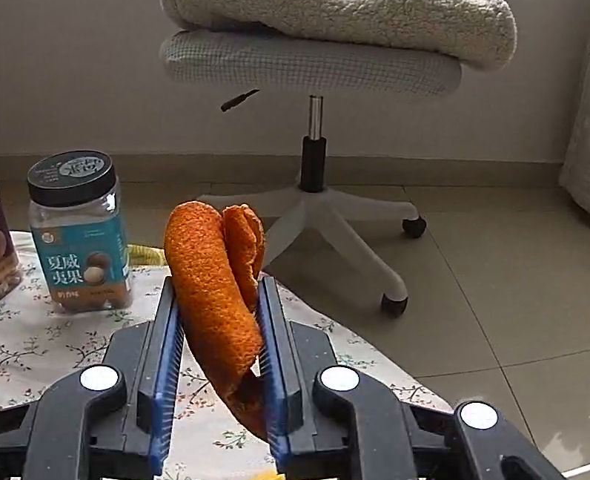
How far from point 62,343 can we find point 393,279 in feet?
1.988

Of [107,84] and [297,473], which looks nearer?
[297,473]

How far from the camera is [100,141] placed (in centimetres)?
127.5

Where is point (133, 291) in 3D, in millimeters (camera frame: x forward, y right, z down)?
(509, -185, 63)

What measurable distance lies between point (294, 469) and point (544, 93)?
156.4 centimetres

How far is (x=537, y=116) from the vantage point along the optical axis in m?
1.335

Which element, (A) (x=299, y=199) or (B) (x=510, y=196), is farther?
(B) (x=510, y=196)

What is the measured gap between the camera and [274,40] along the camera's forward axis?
615mm

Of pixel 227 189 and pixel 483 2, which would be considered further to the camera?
pixel 227 189

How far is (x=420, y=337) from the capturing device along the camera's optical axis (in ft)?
2.779

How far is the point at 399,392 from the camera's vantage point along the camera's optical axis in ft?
1.385

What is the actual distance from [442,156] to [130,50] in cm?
99.9

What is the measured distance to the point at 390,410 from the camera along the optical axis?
0.242 ft

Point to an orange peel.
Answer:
(212,289)

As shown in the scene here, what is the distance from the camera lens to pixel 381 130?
133.6 cm

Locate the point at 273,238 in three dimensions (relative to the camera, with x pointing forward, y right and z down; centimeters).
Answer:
(92.8, -4.4, -0.3)

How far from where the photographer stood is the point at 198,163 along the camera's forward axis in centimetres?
133.6

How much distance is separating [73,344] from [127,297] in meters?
0.084
